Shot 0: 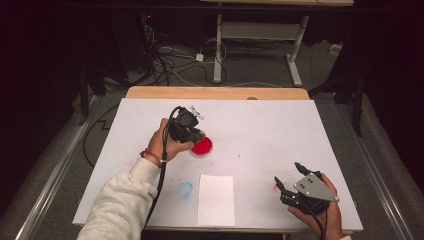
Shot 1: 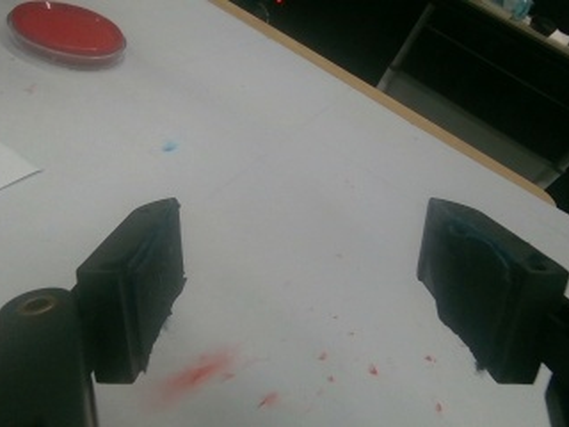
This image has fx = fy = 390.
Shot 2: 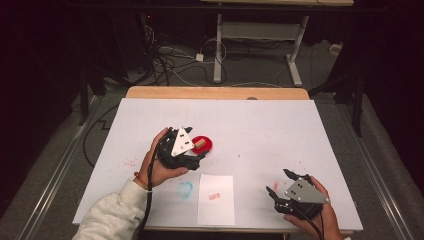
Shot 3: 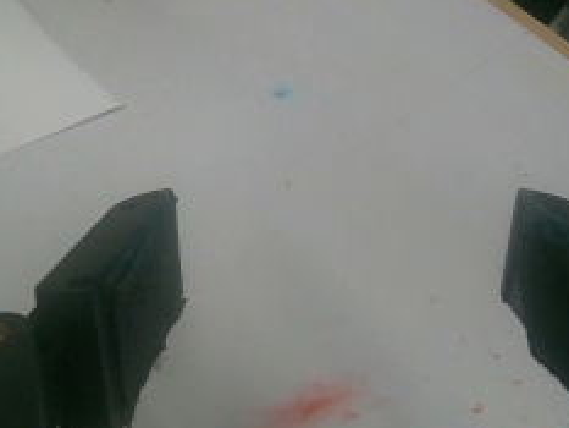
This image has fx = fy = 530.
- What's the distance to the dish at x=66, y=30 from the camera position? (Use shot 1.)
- 27.8 cm
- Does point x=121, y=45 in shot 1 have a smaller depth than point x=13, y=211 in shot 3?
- no
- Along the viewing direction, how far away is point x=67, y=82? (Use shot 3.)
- 21.1 cm
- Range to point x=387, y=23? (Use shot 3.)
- 33.8 cm
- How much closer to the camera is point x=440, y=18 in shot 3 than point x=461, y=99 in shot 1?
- 120.6 cm
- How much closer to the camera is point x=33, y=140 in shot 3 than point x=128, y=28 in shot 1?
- 15.8 cm
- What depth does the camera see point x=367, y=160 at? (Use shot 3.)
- 24.3 cm
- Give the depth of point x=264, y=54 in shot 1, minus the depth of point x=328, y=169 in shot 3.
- 19.1 cm
